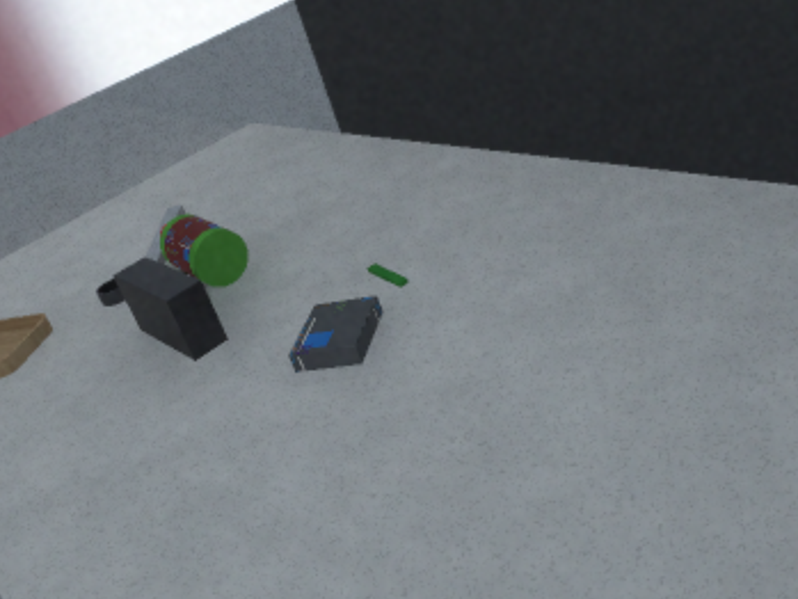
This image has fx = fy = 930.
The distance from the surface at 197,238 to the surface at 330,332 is 10 inches.
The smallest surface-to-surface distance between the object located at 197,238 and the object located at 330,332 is 7 inches.
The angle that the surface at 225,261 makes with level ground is 90°.
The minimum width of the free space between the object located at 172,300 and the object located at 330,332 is 4 inches.
